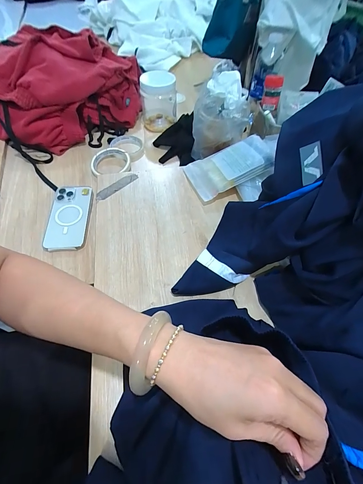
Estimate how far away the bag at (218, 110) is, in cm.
52.0
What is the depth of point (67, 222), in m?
0.507
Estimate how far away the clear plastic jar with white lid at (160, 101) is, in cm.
68.2
